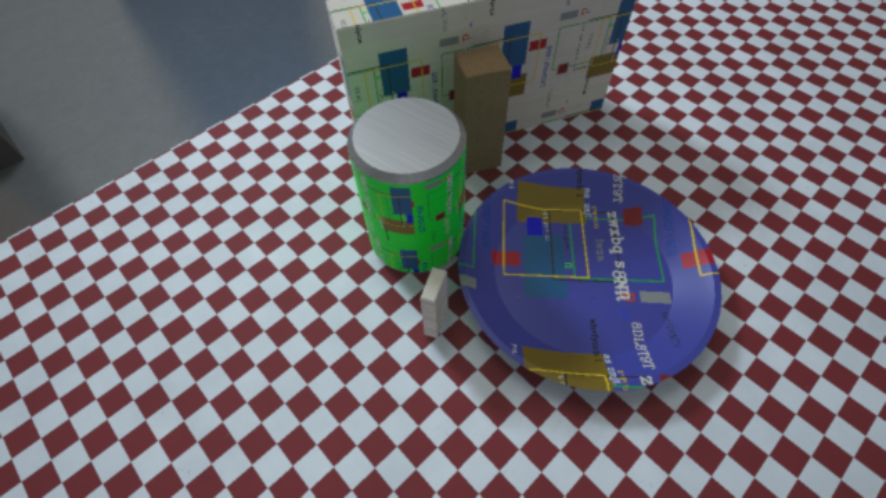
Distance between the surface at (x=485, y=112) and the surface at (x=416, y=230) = 0.12 metres
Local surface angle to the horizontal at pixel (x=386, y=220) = 90 degrees
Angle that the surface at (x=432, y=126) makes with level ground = 0 degrees
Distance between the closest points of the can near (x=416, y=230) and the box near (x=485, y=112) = 0.04 metres
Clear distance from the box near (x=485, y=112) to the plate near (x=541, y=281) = 0.03 metres
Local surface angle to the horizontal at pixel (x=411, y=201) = 90 degrees
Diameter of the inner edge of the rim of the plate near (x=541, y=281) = 0.18 metres
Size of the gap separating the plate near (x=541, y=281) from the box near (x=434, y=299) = 0.01 metres
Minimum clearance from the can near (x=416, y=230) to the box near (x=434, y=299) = 0.03 metres
